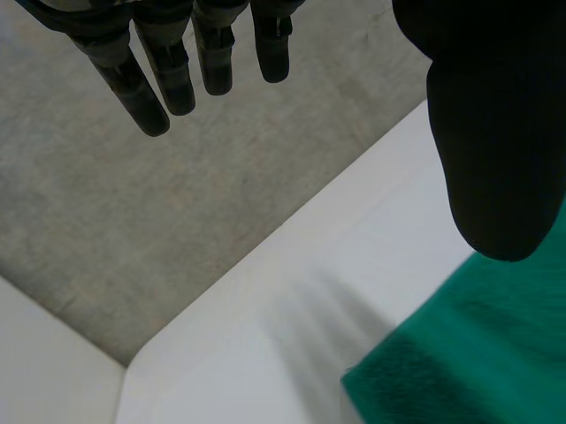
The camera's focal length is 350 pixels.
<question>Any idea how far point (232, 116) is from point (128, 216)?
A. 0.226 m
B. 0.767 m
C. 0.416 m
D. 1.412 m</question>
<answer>A. 0.226 m</answer>
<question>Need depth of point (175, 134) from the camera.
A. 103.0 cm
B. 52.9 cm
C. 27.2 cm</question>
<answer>B. 52.9 cm</answer>
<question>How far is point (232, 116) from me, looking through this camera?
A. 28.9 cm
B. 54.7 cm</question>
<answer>B. 54.7 cm</answer>
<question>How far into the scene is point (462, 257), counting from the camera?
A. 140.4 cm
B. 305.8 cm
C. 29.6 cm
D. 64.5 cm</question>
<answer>C. 29.6 cm</answer>
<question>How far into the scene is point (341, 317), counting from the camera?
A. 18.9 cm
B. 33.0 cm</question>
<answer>B. 33.0 cm</answer>
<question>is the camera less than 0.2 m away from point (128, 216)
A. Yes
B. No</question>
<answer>B. No</answer>
